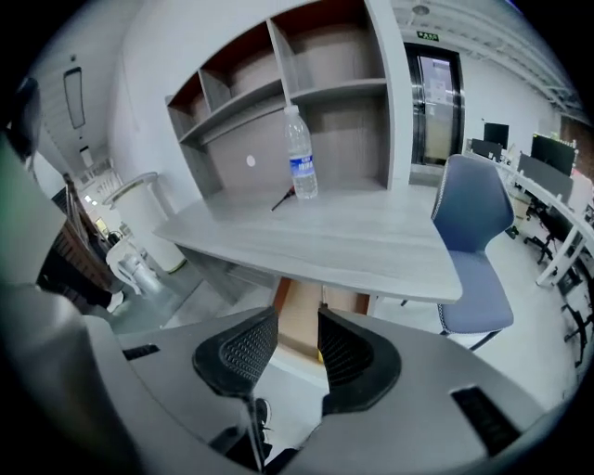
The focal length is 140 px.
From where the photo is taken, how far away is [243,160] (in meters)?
0.568

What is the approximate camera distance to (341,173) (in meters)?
0.458

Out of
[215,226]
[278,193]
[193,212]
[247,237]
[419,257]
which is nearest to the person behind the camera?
[419,257]

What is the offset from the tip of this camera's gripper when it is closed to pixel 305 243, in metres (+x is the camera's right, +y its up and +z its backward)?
(0.020, 0.046, -0.119)

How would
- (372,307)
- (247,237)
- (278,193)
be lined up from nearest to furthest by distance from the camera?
1. (372,307)
2. (247,237)
3. (278,193)

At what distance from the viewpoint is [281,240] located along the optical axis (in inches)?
9.63

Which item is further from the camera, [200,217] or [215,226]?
[200,217]

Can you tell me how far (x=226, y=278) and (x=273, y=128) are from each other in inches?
32.93

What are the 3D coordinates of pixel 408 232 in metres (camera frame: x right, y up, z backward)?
(0.181, 0.011, -0.194)

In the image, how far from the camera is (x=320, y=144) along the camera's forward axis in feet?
1.383

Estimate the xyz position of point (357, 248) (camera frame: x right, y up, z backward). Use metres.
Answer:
(0.087, -0.013, -0.194)

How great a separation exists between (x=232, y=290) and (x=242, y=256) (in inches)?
30.69

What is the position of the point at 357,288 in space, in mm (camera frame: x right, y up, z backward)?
(69, -58, -150)

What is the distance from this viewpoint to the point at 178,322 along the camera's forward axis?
0.588 m

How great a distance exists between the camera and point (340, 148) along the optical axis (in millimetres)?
409

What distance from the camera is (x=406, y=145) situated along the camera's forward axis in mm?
307

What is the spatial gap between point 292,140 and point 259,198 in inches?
8.65

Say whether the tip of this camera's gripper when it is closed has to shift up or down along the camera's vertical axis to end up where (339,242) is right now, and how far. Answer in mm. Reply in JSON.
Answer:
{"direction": "up", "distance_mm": 47}

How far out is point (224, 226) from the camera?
338mm

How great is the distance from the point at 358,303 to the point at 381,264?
143mm

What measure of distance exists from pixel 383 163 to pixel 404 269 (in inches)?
13.55

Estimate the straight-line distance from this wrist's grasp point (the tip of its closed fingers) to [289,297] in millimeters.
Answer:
221

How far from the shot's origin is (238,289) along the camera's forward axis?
2.952ft

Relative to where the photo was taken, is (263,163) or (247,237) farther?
(263,163)

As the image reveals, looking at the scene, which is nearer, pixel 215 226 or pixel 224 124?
pixel 215 226

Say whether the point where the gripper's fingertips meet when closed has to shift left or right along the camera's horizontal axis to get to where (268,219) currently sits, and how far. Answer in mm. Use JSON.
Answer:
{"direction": "left", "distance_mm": 60}

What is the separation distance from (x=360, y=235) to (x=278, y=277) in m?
0.177
